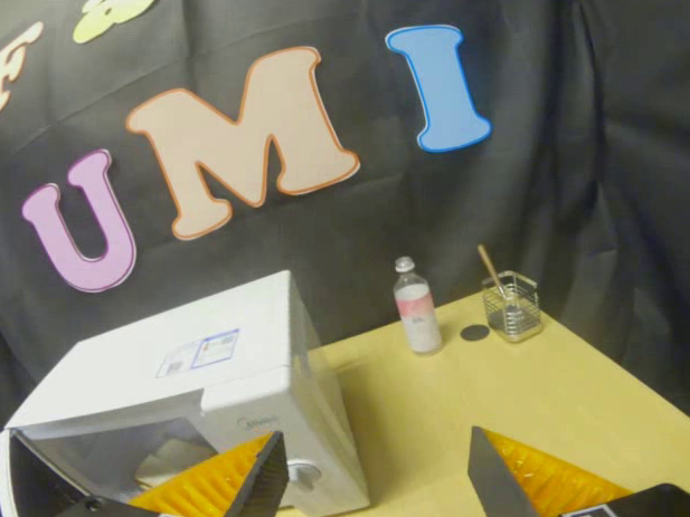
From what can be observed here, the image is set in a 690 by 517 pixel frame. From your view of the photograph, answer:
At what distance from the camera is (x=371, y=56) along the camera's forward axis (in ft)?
1.78

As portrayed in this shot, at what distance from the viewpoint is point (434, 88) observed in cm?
57.0

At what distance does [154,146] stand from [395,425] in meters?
0.66

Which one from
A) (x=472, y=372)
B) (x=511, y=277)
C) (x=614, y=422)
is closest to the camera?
(x=614, y=422)

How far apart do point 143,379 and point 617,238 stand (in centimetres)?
95.7

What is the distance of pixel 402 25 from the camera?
0.52 meters

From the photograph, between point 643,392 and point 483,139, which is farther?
point 483,139

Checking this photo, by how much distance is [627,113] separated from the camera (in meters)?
0.52

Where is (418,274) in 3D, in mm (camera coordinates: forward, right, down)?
(697, 146, 34)

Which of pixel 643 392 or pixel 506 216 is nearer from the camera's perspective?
pixel 643 392

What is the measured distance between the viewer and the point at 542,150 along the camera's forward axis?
622mm

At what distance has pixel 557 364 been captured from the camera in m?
0.45

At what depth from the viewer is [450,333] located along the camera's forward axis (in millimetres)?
634

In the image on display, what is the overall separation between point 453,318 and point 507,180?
1.096 ft

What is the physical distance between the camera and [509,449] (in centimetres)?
9.8

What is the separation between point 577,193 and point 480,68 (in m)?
0.38

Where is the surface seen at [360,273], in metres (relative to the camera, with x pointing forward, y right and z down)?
(0.683, 0.030, 0.031)

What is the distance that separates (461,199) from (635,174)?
0.43m

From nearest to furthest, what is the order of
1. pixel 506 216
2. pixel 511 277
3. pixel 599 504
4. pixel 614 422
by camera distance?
pixel 599 504, pixel 614 422, pixel 511 277, pixel 506 216

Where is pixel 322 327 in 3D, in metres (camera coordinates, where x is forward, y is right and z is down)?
(0.712, -0.046, 0.159)

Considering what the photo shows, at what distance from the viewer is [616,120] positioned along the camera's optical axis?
561 mm

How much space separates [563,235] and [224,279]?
0.73 meters

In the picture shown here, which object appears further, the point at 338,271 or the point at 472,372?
the point at 338,271
